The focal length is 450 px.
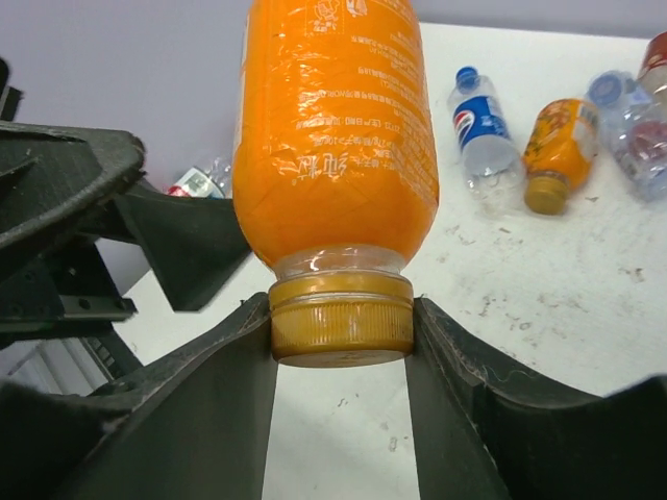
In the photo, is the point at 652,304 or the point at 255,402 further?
the point at 652,304

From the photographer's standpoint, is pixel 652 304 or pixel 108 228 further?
pixel 652 304

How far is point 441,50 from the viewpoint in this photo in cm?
71.5

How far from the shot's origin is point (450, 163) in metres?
0.552

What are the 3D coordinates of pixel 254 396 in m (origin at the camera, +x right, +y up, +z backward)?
(-0.018, -0.034, -0.106)

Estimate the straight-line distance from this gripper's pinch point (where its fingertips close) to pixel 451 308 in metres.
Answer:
0.303

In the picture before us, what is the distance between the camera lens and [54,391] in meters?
0.554

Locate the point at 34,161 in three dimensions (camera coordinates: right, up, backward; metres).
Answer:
(-0.090, 0.026, -0.138)

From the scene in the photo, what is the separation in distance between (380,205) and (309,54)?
0.046m

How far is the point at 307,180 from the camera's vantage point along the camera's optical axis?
0.111 m

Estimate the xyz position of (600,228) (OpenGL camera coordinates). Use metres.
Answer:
(0.257, 0.021, -0.422)

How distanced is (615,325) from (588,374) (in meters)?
0.050

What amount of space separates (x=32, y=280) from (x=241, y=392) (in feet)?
0.416

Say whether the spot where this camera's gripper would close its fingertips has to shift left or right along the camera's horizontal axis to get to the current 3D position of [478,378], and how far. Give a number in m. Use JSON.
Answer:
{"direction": "right", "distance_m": 0.022}

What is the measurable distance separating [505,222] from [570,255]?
0.075 meters

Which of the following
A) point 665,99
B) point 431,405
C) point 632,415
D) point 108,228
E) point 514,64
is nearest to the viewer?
point 632,415

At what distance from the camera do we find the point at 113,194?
13.3cm

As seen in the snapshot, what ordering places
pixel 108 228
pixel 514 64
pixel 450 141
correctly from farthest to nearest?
pixel 514 64, pixel 450 141, pixel 108 228

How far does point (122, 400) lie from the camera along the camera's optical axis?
0.202ft

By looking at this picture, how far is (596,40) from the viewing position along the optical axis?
592 millimetres

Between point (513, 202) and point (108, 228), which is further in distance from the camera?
point (513, 202)

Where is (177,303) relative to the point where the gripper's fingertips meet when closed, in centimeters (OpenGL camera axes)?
(-8.2, -0.9, -8.5)

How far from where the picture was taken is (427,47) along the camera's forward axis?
73.6 centimetres

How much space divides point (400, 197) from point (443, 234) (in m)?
0.386

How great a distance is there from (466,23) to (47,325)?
770mm

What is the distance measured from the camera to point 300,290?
4.49 inches

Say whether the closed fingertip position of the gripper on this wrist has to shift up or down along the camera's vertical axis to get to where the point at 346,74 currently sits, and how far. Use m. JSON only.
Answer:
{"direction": "up", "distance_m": 0.064}
